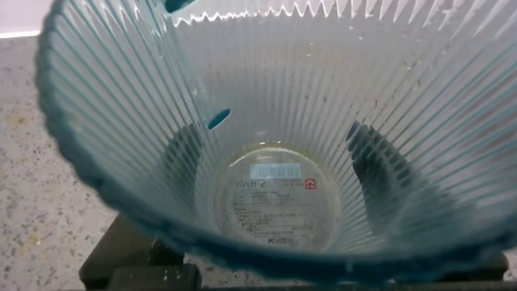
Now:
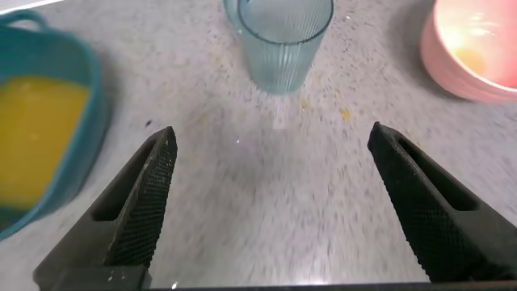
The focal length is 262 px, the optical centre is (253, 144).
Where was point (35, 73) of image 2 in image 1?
out of view
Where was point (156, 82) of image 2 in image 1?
[28, 210]
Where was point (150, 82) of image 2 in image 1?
[17, 209]
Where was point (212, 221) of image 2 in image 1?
out of view
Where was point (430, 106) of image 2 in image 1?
out of view
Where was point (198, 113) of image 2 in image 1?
out of view
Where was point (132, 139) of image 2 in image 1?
out of view
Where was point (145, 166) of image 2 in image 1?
on the gripper
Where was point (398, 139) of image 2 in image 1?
on the gripper
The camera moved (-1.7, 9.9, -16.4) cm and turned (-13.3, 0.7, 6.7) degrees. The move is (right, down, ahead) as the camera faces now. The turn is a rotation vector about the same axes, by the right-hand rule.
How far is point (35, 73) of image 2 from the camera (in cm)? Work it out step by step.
In image 1: out of view, so can't triangulate
Estimated depth ≈ 32.6 cm
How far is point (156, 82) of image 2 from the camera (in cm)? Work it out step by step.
In image 1: (28, 210)
Lens distortion: small
Without the rotation = (28, 210) rotated by (13.3, -0.7, -6.7) degrees = (37, 173)
Shift in x = 37 − 156 = -119 px
Pixels from centre = 37 − 253 = -216 px
Depth = (focal length × move right − pixels from centre × move ahead) ÷ shift = (262 × (-1.7) − (-216) × (-16.4)) ÷ (-119) = (-445.4 − 3542.4) ÷ (-119) = -3987.8 ÷ (-119) = 33.5 cm
